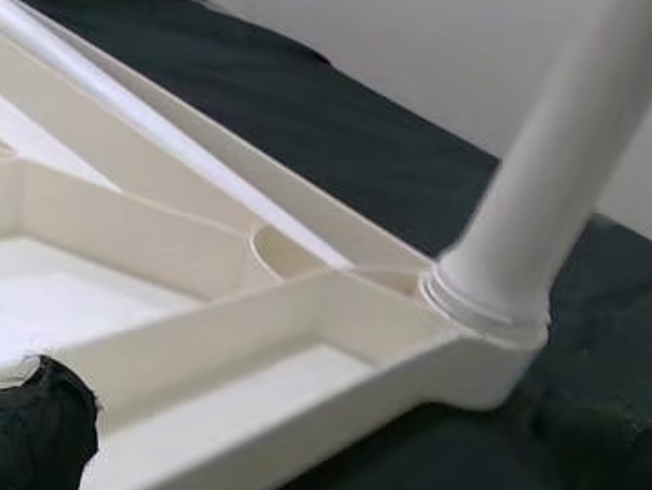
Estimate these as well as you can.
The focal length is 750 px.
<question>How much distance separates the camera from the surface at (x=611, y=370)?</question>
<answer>41.7 cm</answer>
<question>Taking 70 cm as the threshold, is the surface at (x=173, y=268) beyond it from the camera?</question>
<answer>No</answer>
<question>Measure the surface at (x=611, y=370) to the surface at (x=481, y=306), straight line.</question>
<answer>17.3 cm</answer>
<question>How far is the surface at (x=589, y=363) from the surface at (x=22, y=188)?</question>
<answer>30.4 cm</answer>
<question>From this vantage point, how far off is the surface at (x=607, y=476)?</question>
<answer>8.8 cm</answer>
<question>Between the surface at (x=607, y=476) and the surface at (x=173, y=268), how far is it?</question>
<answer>22.4 cm</answer>
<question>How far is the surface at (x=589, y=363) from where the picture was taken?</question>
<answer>41.3 cm</answer>
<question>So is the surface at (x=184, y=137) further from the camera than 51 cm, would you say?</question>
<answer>No</answer>
